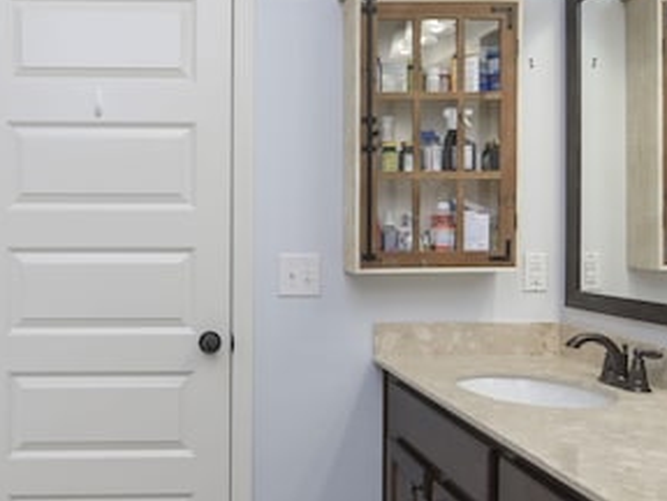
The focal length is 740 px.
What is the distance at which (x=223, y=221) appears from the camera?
2258 millimetres

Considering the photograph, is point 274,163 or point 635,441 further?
point 274,163

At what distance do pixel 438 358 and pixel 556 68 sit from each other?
972mm

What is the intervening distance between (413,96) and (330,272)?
573 millimetres

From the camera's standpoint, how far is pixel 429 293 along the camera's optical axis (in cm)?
239

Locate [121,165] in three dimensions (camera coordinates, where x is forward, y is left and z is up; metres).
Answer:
(2.20, 0.65, 0.25)

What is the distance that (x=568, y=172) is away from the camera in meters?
2.41

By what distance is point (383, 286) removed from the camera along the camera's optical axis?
2.36 meters

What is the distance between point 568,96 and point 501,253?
1.82ft

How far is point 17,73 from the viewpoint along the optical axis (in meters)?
2.16

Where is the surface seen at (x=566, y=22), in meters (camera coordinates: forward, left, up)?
(2.45, -0.70, 0.69)

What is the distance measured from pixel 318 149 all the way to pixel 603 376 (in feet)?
3.36

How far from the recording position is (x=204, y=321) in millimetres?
2245

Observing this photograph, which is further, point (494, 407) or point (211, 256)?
point (211, 256)

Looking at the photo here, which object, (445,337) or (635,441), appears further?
(445,337)

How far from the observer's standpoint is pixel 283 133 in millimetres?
2305

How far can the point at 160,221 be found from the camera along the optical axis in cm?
222

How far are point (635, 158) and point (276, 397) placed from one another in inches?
47.3

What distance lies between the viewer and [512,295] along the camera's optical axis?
2.44 m

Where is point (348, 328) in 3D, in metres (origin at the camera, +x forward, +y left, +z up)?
(2.34, -0.04, -0.25)

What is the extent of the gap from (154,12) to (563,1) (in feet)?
4.15
